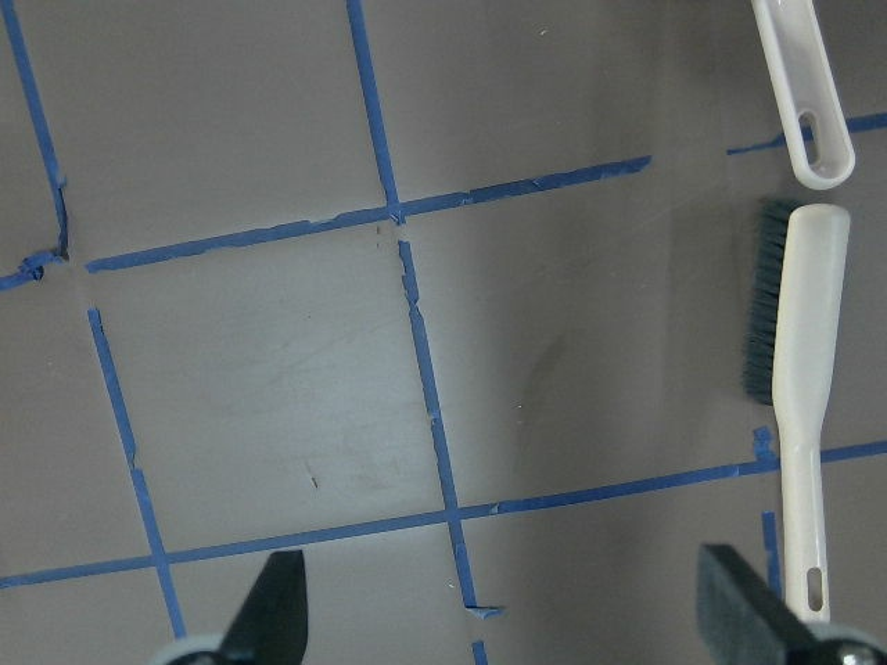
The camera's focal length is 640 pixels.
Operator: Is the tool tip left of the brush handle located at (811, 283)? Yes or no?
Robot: Yes.
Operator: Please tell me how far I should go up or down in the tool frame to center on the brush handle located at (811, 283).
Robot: Up 0.062 m.
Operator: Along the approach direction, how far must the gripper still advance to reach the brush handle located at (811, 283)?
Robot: 0.260 m.
